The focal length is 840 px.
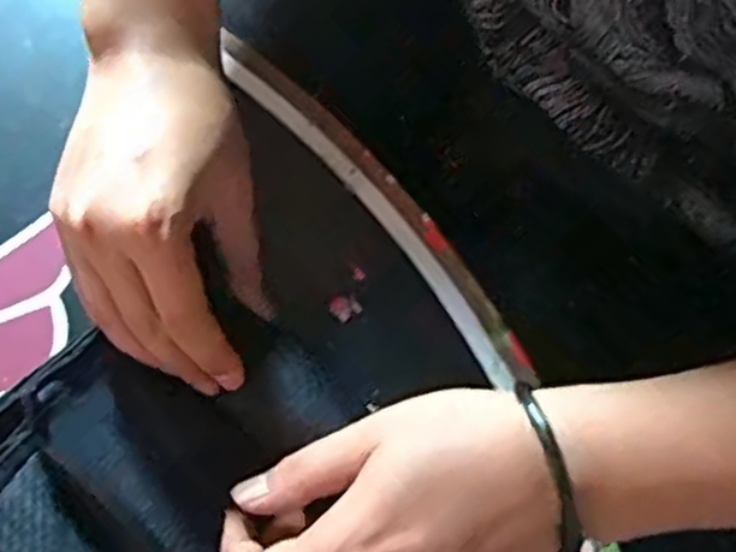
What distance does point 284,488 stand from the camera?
34.8 cm

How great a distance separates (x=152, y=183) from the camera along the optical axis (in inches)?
12.55

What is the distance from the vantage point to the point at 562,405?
346 millimetres

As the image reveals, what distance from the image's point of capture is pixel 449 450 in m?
0.335

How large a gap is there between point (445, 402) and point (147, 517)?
141 millimetres

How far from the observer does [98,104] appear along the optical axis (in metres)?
0.350

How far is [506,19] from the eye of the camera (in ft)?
1.251

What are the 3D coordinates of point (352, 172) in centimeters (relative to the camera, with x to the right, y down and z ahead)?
(-0.9, -5.4, 43.6)

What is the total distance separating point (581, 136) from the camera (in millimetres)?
390

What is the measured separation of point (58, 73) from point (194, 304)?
17.6 centimetres

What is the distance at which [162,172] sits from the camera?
0.322 m

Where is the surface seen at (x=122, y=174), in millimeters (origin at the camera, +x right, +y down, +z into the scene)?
(-97, -40, 320)

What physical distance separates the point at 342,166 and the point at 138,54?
0.131 meters

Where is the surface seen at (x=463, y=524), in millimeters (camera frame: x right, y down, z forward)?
(34, 91, 327)

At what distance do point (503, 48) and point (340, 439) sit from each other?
0.190m

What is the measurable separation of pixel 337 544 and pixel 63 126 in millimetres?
249

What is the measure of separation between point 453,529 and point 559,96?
0.189m

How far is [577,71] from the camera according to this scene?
0.369 m

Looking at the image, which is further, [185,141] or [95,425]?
[95,425]
